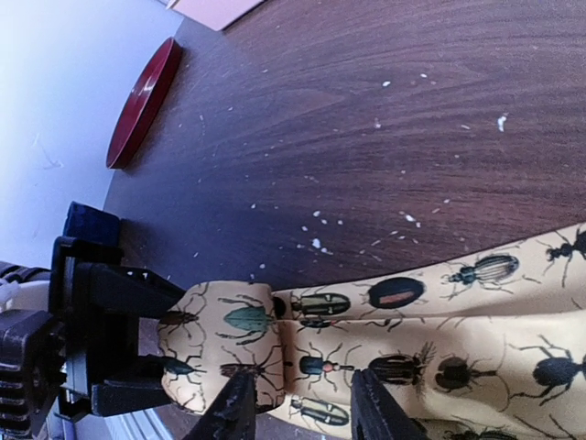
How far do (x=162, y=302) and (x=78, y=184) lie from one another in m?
0.654

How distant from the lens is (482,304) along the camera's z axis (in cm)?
8.9

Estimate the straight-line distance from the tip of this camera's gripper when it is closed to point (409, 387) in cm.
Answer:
3.9

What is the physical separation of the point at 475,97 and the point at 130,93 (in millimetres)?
751

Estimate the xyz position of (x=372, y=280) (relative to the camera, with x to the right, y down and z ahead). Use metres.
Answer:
(0.031, 0.026, 0.125)

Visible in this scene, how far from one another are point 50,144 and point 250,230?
2.145 feet

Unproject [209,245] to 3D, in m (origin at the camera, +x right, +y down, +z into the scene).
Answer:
(-0.065, 0.020, 0.224)

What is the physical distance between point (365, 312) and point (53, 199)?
733 millimetres

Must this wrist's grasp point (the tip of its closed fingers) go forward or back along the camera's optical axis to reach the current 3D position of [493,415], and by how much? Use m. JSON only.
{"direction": "back", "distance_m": 0.023}

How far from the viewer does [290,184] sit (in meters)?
0.178

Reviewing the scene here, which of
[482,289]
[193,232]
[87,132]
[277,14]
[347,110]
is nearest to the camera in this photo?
[482,289]

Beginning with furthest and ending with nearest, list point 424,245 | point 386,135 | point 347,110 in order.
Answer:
point 347,110
point 386,135
point 424,245

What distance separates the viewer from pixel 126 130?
2.074 feet

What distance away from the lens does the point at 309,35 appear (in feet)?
0.701

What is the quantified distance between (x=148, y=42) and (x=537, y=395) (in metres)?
0.912

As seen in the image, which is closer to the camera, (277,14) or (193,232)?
(193,232)

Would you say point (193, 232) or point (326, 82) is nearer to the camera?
point (326, 82)

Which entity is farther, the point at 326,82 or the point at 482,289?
the point at 326,82

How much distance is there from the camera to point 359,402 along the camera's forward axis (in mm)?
80

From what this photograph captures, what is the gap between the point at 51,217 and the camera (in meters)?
0.556

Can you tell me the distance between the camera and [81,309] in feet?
0.394

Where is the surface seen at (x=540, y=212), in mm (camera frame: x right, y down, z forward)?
(84, -2, 85)

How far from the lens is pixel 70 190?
0.584 m

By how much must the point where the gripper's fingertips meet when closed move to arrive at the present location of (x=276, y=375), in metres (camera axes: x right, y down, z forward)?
(-0.010, 0.010, 0.025)

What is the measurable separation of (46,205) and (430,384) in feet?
2.529

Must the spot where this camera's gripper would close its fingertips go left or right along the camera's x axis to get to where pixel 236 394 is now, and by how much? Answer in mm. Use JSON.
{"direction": "left", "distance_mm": 18}

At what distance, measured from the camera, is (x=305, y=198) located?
16.7 centimetres
